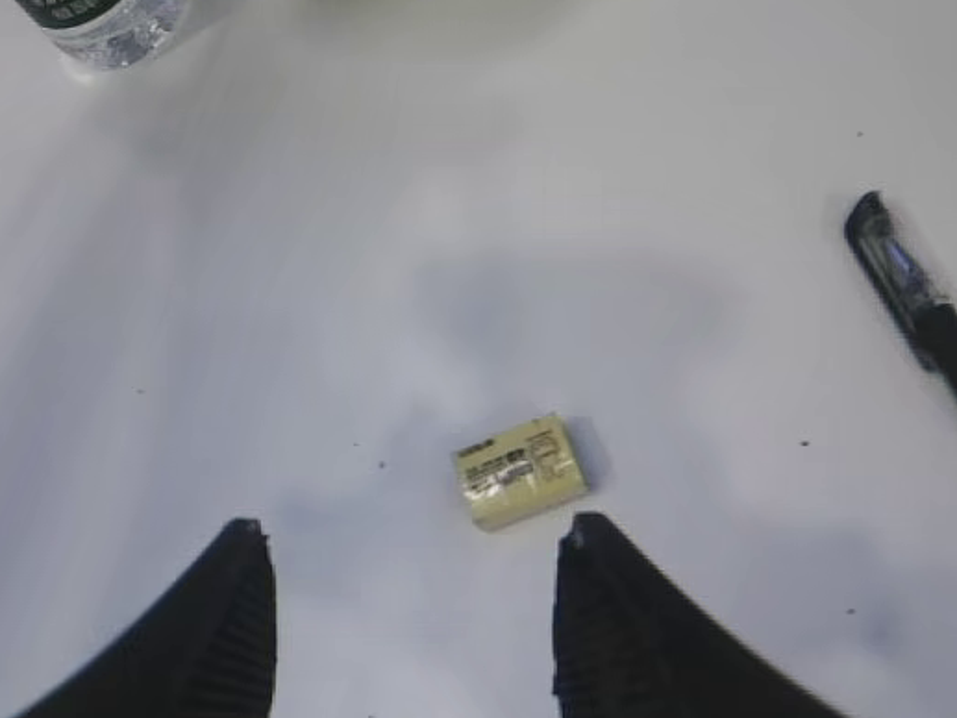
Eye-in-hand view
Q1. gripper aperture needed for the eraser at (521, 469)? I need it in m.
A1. 0.03

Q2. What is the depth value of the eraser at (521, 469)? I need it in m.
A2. 0.25

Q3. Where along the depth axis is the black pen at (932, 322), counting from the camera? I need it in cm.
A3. 23

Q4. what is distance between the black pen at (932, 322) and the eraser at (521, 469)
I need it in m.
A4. 0.11

